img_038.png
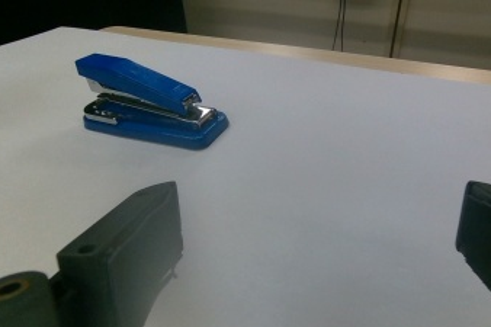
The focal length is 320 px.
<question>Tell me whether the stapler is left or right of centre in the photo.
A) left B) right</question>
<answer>A</answer>
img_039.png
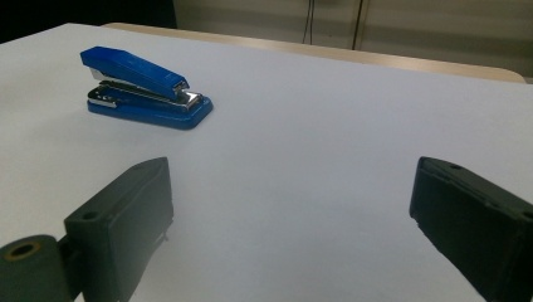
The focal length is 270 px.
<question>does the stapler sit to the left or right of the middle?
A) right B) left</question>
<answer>B</answer>
